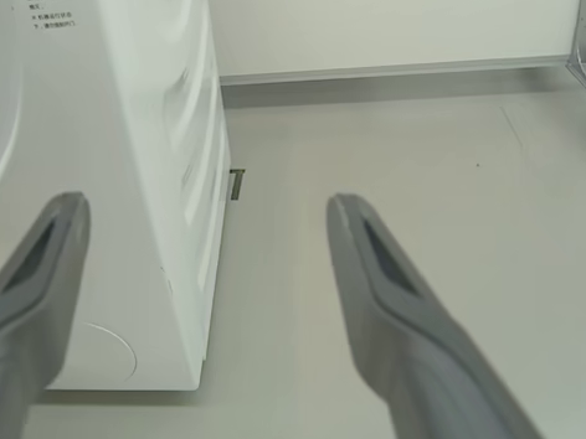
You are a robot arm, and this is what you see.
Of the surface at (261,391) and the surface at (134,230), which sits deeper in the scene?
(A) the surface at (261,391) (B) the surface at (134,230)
A
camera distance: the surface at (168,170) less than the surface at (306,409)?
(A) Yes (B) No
A
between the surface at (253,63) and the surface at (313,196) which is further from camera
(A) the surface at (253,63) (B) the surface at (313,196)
A
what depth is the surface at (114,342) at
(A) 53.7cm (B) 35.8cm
A
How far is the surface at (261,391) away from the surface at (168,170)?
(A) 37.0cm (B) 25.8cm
B
